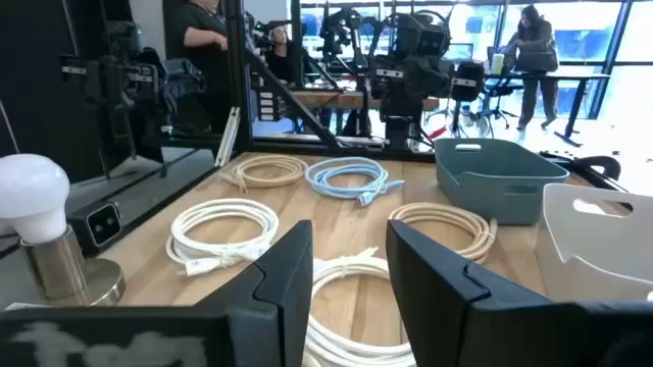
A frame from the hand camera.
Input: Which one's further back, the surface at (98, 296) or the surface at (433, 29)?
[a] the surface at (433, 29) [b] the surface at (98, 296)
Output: [a]
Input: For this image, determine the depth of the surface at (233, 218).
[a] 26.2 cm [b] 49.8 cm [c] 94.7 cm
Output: [b]
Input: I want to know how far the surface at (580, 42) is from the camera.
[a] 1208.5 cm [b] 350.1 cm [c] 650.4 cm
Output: [b]
